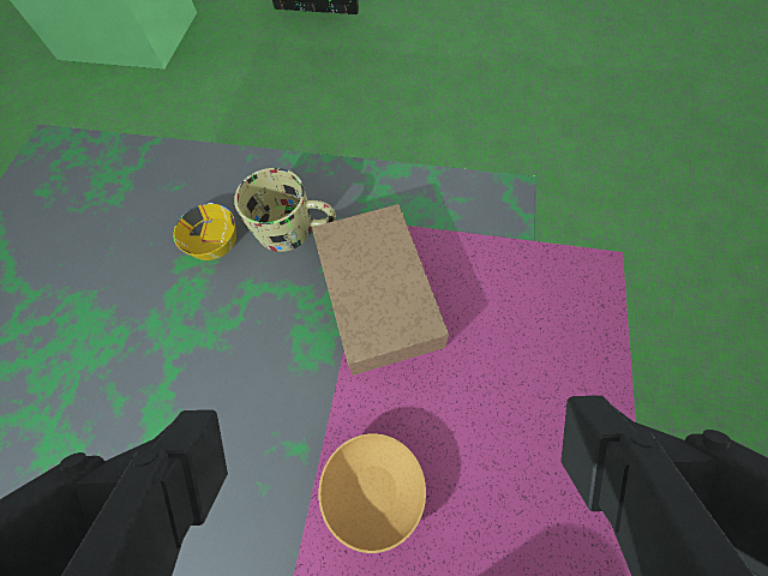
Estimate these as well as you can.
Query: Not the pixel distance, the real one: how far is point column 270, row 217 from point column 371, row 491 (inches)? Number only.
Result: 14
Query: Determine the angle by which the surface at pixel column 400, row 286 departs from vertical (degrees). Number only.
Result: 90
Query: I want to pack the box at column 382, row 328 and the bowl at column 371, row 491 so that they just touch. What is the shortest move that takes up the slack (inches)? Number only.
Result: 3
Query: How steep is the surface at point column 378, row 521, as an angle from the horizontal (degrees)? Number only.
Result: 29
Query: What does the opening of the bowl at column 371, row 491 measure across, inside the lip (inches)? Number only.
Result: 4
